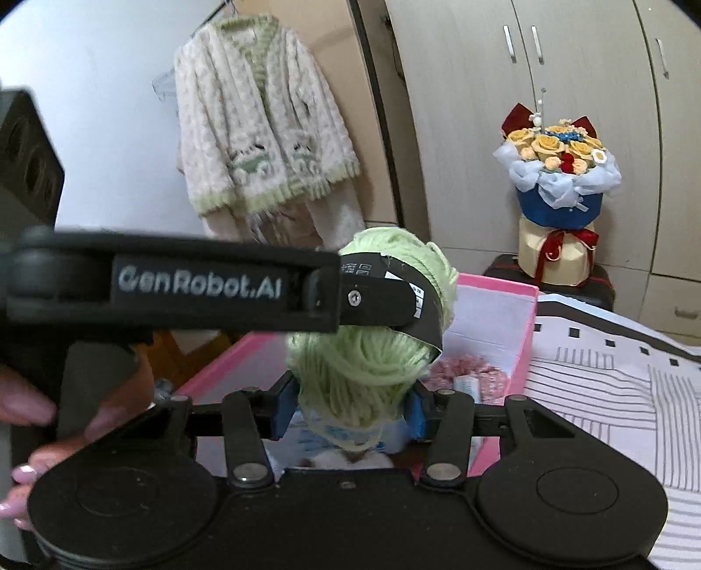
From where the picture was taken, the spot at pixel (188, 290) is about 60 mm away.
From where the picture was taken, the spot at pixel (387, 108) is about 984 mm away.
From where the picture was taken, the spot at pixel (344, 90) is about 969 mm away.
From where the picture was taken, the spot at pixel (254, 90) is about 784 mm away.
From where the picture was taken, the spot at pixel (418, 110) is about 794 mm away.
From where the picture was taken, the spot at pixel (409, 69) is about 731 mm away.
